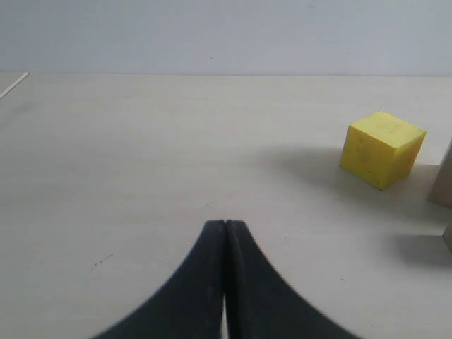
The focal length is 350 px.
gap fingertips the smallest bare wood cube at column 440, row 194 (cm): 36.5
fingertips → the yellow cube at column 382, row 146 (cm): 30.8
